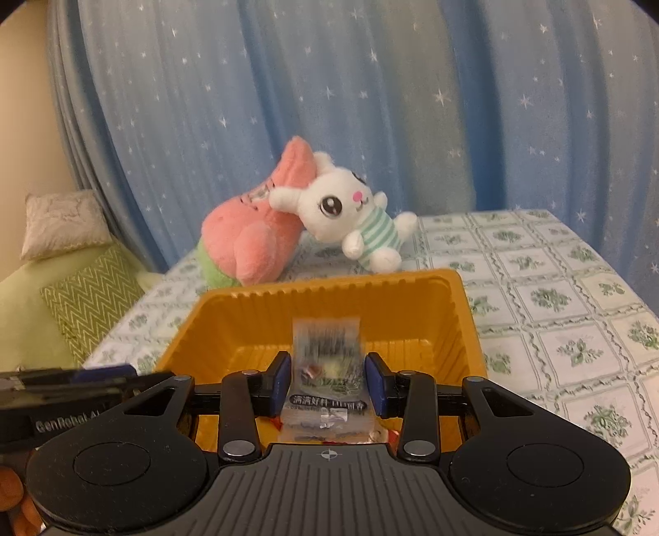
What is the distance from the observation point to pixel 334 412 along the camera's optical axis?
0.121 m

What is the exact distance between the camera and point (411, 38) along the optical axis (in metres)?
0.398

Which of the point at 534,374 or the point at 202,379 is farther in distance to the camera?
the point at 202,379

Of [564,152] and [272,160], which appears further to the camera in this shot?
[272,160]

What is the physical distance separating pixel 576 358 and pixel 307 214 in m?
0.351

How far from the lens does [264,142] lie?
2.420ft

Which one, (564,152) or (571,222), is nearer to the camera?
(564,152)

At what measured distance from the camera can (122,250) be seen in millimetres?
1110

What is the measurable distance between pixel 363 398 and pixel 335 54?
67.2 cm

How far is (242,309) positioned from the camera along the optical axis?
325mm

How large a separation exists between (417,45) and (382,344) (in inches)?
19.63

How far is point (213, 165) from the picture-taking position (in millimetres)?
794

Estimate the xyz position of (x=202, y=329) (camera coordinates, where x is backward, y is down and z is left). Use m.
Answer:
(-0.306, 0.047, 0.133)

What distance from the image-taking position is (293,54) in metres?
0.537

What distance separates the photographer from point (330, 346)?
0.142 metres

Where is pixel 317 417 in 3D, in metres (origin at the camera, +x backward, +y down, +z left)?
(-0.121, 0.055, 0.005)

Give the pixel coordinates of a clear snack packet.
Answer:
(325, 371)

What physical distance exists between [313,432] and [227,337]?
0.241 metres
